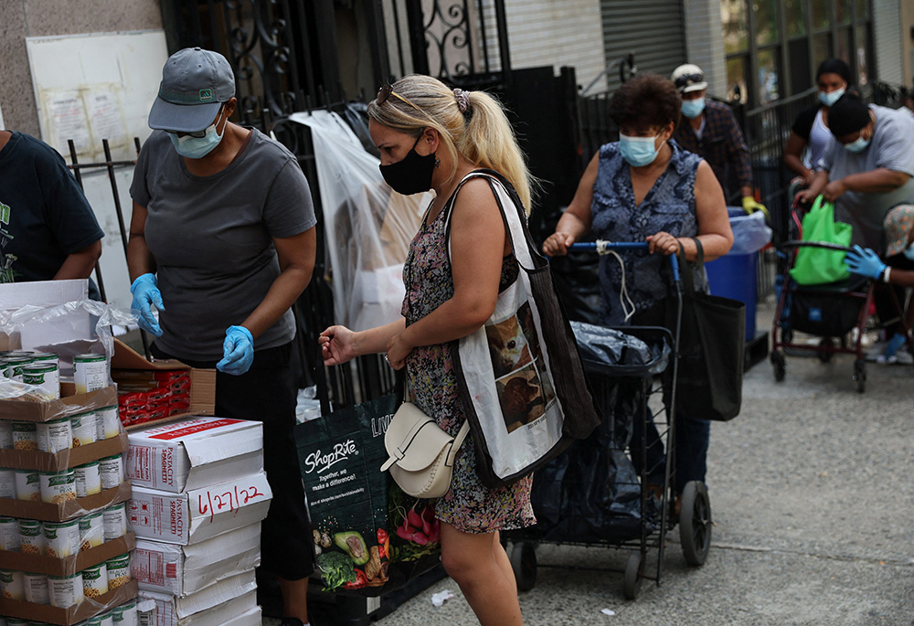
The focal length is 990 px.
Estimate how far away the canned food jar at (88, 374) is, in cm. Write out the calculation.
Edge pixels: (90, 353), (90, 392)
Real size ~ 11.0 cm
Apparent size = 392 - 353 = 39 px
Depth = focal length * real size / apparent size = 990 * 11.0 / 39 = 279.2 cm
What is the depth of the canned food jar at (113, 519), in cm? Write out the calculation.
Edge pixels: (114, 504), (116, 538)
Real size ~ 9.9 cm
Apparent size = sqrt((116 - 114)**2 + (538 - 504)**2) = 34 px
Depth = focal length * real size / apparent size = 990 * 9.9 / 34 = 288.3 cm
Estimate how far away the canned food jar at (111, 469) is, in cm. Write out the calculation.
Edge pixels: (111, 455), (111, 488)
Real size ~ 9.5 cm
Apparent size = 488 - 455 = 33 px
Depth = focal length * real size / apparent size = 990 * 9.5 / 33 = 285.0 cm
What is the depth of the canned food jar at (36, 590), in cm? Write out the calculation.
Edge pixels: (36, 573), (36, 603)
Real size ~ 8.7 cm
Apparent size = 603 - 573 = 30 px
Depth = focal length * real size / apparent size = 990 * 8.7 / 30 = 287.1 cm
